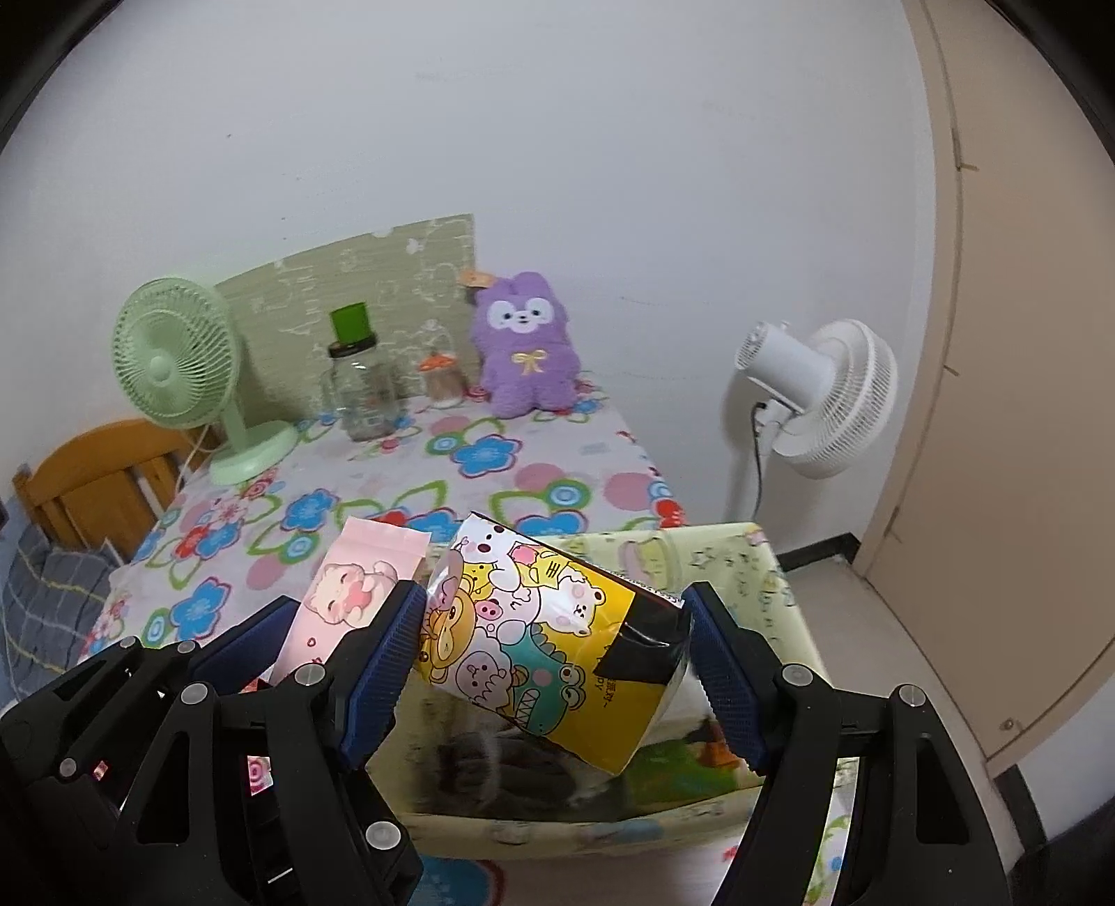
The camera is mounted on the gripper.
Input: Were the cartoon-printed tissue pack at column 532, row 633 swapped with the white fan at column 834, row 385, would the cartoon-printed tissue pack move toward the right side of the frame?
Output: Yes.
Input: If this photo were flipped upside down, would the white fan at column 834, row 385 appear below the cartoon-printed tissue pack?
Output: Yes.
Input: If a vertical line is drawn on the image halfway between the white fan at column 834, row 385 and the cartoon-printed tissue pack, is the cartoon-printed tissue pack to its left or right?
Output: Left.
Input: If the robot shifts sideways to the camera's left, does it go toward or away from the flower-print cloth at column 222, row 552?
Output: Toward.
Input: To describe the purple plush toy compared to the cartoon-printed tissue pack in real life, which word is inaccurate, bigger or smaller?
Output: Smaller.
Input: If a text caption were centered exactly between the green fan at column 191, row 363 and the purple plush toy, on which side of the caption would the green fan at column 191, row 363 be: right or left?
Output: Left.
